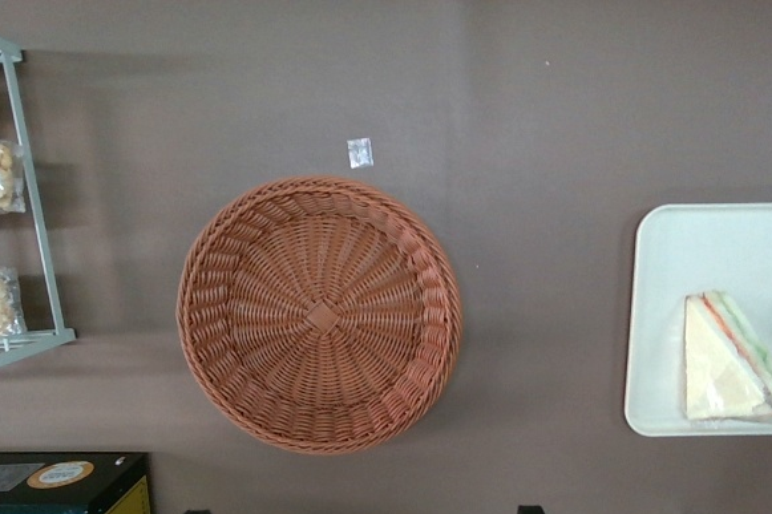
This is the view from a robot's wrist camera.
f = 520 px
Does the round reddish-brown basket at pixel (318, 314) lie on the left-hand or right-hand side of the gripper? Answer in a sentence.
Compared with the jaws, the round reddish-brown basket at pixel (318, 314) is off to the left.
Along the gripper's pointing direction, how far is the fingertip plane from the round reddish-brown basket at pixel (318, 314)? Answer in a sentence.
The approach depth from the fingertips to the round reddish-brown basket at pixel (318, 314) is about 16.5 inches.
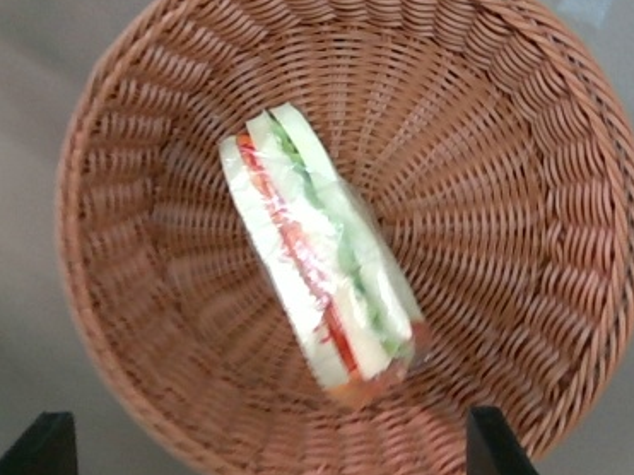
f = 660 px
Does the sandwich lie on the left-hand or right-hand side of the gripper? Answer in a sentence.
Compared with the jaws, the sandwich is off to the right.
Along the gripper's pointing direction, how far is the fingertip plane from the basket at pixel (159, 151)? Answer in a sentence.
The approach depth from the fingertips to the basket is about 8.7 inches.
